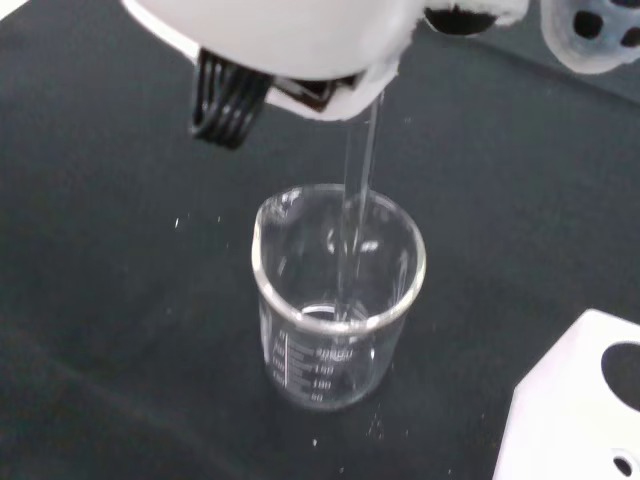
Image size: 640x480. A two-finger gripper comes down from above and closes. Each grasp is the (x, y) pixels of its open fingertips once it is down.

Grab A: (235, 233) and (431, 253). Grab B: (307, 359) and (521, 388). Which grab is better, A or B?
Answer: A

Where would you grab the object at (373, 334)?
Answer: [[228, 271], [439, 298]]

